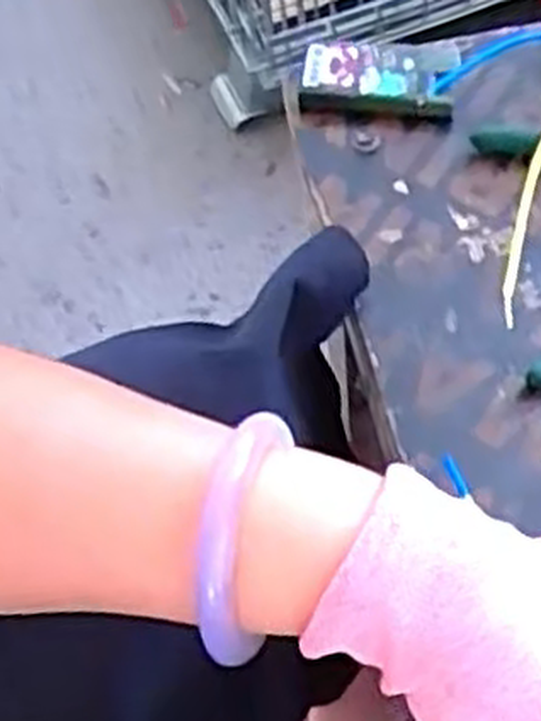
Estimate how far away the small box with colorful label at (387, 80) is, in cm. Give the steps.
Opposite edges: (297, 89), (452, 100)
True span ≈ 6.7 cm
Span in pixels = √((452 - 297)² + (100 - 89)²) = 155 px
Focal length ≈ 1140 px
Distance = focal length · true span / span in pixels = 1140 · 6.7 / 155 = 49.3 cm
